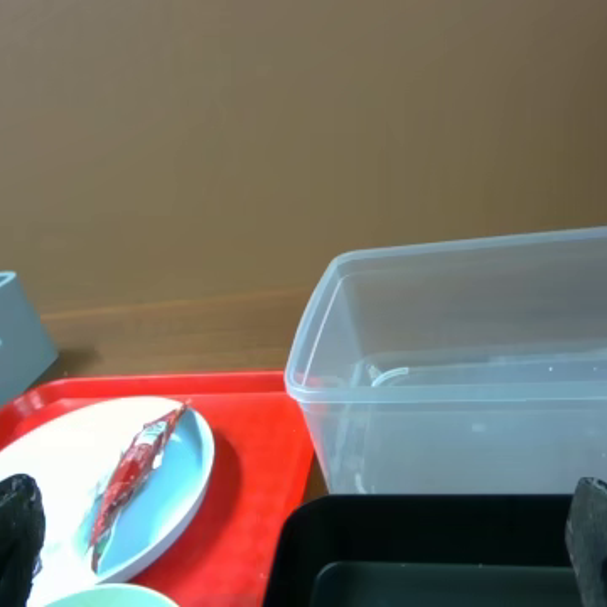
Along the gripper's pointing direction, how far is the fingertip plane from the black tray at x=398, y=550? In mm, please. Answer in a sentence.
Along the tool axis, the black tray at x=398, y=550 sits beyond the tool tip by 135 mm.
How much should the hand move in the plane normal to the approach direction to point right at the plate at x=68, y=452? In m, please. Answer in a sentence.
Aligning the claw with the plate at x=68, y=452 in the gripper's own frame takes 0.186 m to the left and 0.212 m down.
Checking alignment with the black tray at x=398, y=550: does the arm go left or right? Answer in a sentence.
From the hand's current position, the black tray at x=398, y=550 is to the right.
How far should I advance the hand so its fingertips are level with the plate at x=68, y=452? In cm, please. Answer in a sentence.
The along-axis distance from the fingertips to the plate at x=68, y=452 works out to 26.4 cm.
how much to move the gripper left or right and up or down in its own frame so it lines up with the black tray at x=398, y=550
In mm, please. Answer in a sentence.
The alignment correction needed for the black tray at x=398, y=550 in the gripper frame is 48 mm to the right and 167 mm down.
